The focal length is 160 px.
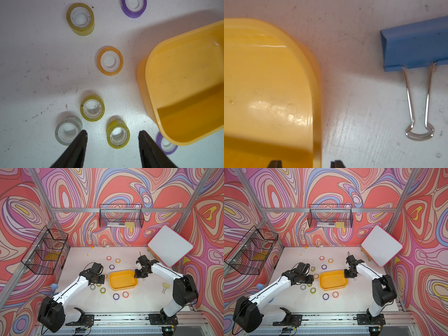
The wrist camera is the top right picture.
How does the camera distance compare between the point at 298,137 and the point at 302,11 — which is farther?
the point at 298,137

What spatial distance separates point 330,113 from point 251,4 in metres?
0.131

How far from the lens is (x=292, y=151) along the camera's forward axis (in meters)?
0.182

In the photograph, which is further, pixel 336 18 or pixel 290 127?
pixel 290 127

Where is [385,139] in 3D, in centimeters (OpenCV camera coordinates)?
(4.7, 5.1, 16.8)

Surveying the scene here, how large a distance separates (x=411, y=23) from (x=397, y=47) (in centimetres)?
2.7

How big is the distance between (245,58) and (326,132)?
0.117m

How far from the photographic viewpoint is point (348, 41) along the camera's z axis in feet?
0.485

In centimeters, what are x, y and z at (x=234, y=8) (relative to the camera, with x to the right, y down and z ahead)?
(-10.6, -7.3, 14.9)

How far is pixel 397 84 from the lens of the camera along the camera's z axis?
0.154 meters

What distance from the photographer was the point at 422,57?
0.450 feet

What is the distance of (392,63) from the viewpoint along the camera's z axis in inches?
5.61

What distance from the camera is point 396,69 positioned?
0.144 metres

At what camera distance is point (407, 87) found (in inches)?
6.00

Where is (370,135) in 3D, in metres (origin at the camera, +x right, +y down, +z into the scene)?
(0.033, 0.048, 0.169)

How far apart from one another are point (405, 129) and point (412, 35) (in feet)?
0.278

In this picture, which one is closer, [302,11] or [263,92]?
[302,11]

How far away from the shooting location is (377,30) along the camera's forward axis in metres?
0.144

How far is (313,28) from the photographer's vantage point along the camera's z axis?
0.148 metres

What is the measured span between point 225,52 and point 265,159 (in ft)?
0.421

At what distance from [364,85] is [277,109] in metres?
0.097
